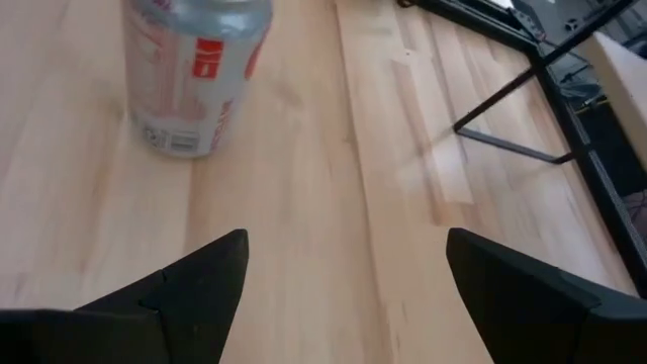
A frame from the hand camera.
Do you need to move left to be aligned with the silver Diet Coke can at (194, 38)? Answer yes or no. yes
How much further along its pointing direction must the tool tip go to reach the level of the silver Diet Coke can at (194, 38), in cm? 5.0
